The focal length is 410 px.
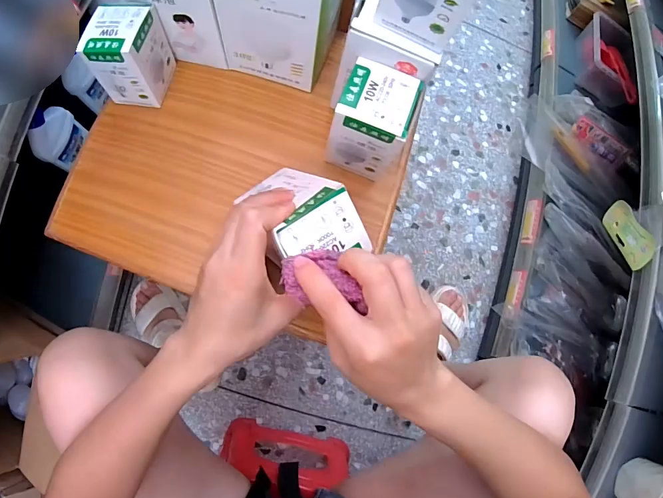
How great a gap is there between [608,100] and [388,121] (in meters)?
0.87

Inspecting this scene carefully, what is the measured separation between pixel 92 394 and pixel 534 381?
1.394 ft

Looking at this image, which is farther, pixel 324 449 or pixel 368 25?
pixel 324 449

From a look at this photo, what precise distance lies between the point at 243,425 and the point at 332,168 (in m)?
0.59

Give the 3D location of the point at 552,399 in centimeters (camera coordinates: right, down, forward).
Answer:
(23.8, 15.4, 36.7)

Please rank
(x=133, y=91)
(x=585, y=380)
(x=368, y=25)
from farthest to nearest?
(x=585, y=380) > (x=133, y=91) > (x=368, y=25)

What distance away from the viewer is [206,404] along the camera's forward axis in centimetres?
77.9

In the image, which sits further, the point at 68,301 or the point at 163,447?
the point at 68,301

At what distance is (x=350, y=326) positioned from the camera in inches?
9.94

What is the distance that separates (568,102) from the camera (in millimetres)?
739

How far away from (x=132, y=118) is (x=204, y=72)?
9.9cm

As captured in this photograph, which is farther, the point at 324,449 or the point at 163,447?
the point at 324,449

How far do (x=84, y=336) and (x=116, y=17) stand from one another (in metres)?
0.32

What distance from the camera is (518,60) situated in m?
0.97

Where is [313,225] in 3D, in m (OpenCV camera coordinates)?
(-0.013, -0.017, 0.293)

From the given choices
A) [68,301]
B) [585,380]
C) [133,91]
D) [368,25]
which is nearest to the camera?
[368,25]

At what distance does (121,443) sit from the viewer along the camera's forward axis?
0.27 metres

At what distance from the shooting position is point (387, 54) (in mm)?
308

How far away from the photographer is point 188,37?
1.211 ft

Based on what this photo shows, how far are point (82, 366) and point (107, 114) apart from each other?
0.28m

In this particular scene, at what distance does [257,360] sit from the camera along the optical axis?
79.9cm

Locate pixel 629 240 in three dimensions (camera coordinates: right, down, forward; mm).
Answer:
(442, -21, 489)

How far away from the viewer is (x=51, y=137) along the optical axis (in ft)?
1.61
